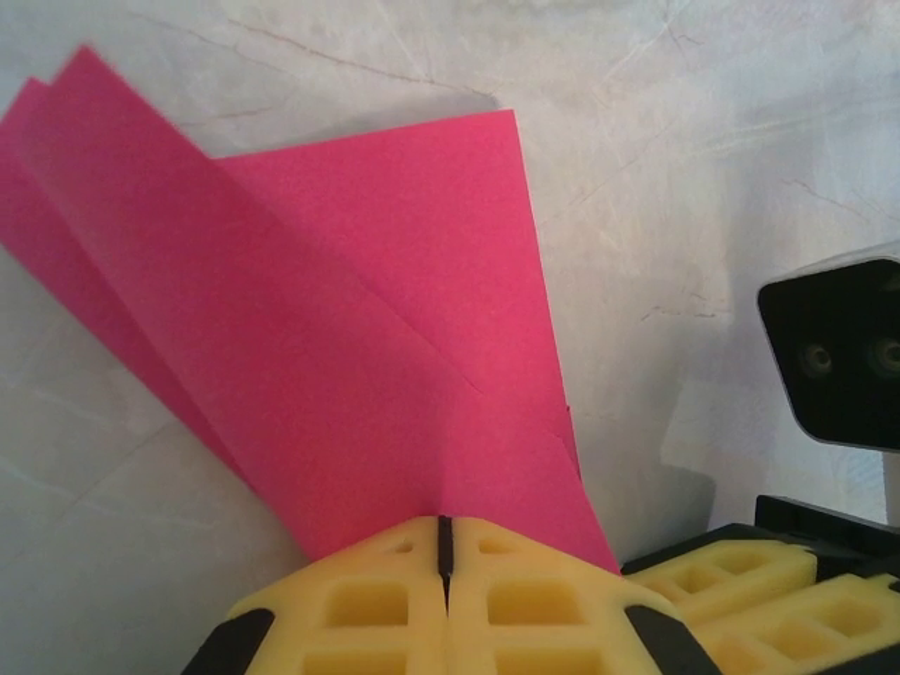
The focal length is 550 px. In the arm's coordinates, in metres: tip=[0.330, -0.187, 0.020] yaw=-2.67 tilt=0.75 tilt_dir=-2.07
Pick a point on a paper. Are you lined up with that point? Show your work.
Paper: at (273, 288)
Where the gripper would land if it went straight down: (432, 540)
Offset right in the picture ≈ -0.029 m
Offset up in the picture ≈ 0.043 m
Picture right, in the arm's axes = (cos(yaw), sin(yaw)) = (cos(-2.67), sin(-2.67)) = (-0.891, -0.454)
Picture up, in the arm's axes = (-sin(yaw), cos(yaw)) = (0.454, -0.891)
Move = offset right × picture right + offset up × picture up = -0.029 × (-0.891, -0.454) + 0.043 × (0.454, -0.891) = (0.045, -0.025) m
New position = tip + move = (0.330, -0.187) + (0.045, -0.025) = (0.375, -0.212) m
Length of the move = √(0.045² + (-0.025)²) = 0.051 m
Lined up (within 0.02 m)? 0.051 ≥ 0.02, so no
